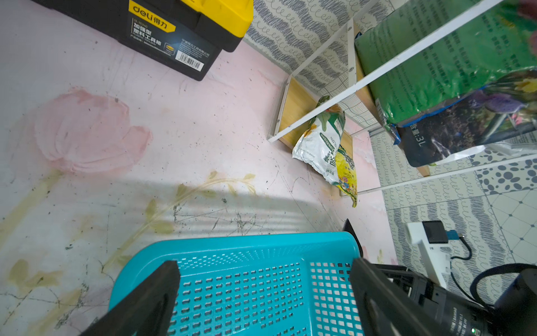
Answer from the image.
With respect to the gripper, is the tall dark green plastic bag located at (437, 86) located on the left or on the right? Right.
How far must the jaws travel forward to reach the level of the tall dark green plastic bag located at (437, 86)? 0.188 m.
